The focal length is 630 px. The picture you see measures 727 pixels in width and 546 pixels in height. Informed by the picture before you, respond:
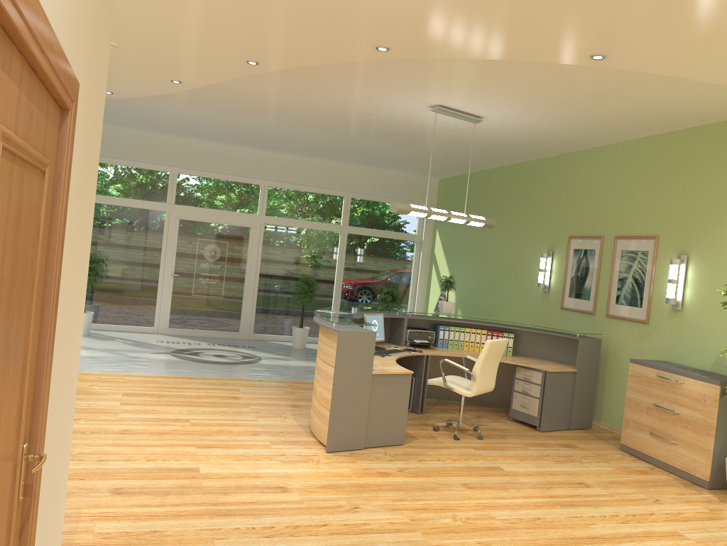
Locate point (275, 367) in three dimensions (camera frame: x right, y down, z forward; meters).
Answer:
(-1.29, 1.39, 9.25)

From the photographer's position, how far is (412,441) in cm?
615

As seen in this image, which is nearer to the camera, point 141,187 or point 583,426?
point 583,426

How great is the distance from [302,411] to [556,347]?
3.25 m

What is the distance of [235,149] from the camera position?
452 inches

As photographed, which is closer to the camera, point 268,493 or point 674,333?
point 268,493

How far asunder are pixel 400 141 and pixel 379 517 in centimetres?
622

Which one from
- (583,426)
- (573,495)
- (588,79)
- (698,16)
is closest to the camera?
(698,16)

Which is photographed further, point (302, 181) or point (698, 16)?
point (302, 181)

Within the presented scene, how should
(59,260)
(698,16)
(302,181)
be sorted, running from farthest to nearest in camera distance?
(302,181), (698,16), (59,260)

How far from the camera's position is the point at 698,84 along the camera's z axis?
5372mm

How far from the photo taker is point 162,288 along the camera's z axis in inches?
445

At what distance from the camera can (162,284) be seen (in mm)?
11306

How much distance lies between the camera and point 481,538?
4068 millimetres

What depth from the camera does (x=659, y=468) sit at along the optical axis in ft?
20.1

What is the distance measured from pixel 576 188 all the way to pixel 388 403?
4459mm

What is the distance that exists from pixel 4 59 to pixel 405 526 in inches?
148

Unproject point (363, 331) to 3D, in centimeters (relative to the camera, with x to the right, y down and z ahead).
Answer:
(0, 52, 560)

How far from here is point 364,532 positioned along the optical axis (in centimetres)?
398

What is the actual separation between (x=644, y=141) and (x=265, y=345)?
23.1ft

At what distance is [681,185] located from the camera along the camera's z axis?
6822 millimetres

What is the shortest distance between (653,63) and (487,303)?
6245 mm

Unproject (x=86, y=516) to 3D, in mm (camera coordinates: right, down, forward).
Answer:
(-1660, 1460, 3780)
